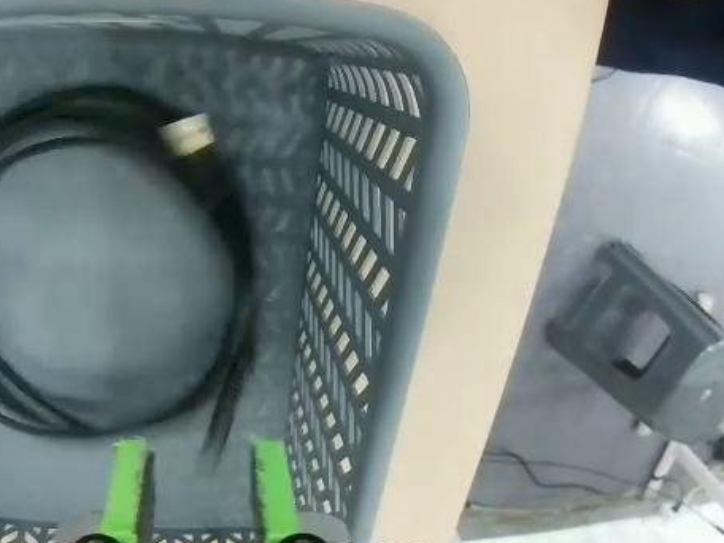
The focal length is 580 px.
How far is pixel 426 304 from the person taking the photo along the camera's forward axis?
0.492 ft

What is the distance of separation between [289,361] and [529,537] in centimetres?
174.4

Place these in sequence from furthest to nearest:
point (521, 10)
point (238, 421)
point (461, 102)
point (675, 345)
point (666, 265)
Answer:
point (666, 265) > point (675, 345) > point (238, 421) > point (521, 10) > point (461, 102)

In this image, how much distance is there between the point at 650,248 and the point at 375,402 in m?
1.43

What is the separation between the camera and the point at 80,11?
0.354 feet

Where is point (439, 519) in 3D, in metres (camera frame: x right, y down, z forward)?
(0.053, 0.171, 0.371)

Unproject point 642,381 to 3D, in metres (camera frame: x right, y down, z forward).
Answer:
(0.618, 0.236, 1.156)

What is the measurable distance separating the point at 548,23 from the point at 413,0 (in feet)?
0.21

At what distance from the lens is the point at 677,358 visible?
3.558ft

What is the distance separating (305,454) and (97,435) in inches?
4.71

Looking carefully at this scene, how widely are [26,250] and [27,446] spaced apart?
11.9cm

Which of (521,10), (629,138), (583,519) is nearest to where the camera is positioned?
(521,10)

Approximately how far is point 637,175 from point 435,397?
3.918ft

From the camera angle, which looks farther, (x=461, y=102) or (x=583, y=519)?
(x=583, y=519)

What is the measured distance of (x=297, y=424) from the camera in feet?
0.89

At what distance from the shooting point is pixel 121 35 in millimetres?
208

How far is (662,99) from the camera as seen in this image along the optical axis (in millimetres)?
1219

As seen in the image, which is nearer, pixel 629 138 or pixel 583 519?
pixel 629 138

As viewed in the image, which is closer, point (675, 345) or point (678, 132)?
point (675, 345)

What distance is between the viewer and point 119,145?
0.733 feet

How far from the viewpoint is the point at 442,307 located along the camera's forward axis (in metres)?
0.30

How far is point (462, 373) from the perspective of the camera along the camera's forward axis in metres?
0.32

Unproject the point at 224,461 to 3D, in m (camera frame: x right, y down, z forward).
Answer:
(-0.078, 0.105, 0.306)
